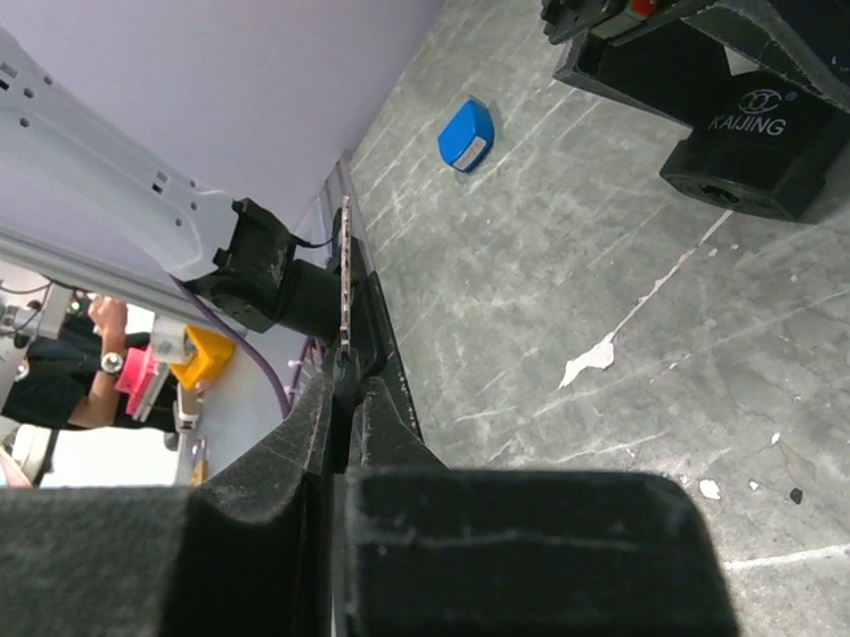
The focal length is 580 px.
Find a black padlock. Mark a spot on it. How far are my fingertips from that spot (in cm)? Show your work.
Where the fingertips would meet: at (354, 388), depth ≈ 14.9 cm
Black padlock: at (755, 155), depth ≈ 20.7 cm
Forward = object depth - fingertip depth = 20.7 - 14.9 = 5.8 cm
Right of the fingertips ≈ 14.3 cm
Down from the fingertips ≈ -7.7 cm
Distance = √(forward² + right² + down²) = √(5.8² + 14.3² + (-7.7)²) = 17.2 cm
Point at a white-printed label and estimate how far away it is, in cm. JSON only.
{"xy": [462, 165], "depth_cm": 44.0}
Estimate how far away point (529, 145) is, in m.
0.39
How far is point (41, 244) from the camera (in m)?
0.74
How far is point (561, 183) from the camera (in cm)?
34.3
